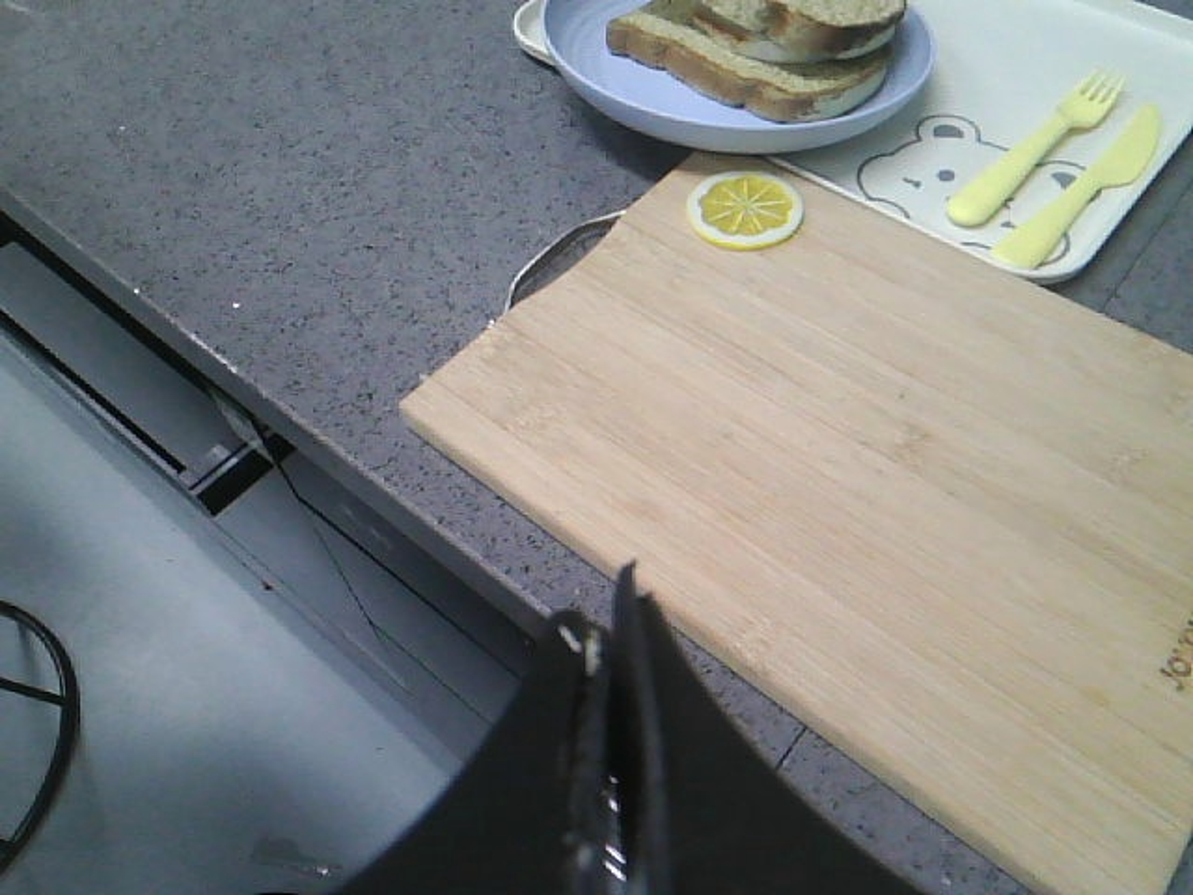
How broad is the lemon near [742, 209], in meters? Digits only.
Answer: 0.058
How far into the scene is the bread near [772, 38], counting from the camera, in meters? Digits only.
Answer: 0.490
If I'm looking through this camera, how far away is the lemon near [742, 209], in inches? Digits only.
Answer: 18.4
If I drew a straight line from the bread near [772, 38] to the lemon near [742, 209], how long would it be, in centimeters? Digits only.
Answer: 9.9
